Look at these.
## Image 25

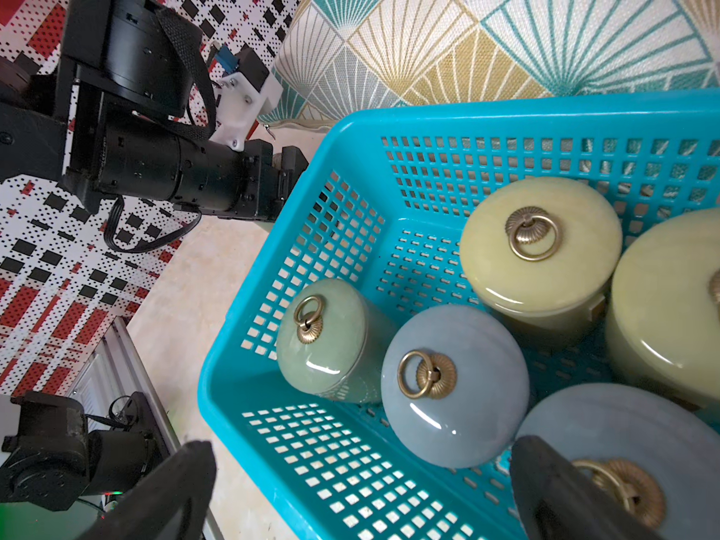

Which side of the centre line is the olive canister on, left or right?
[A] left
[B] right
B
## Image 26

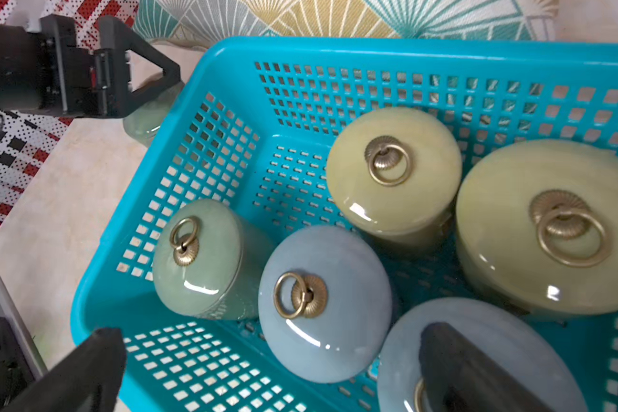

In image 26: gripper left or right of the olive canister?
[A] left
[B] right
B
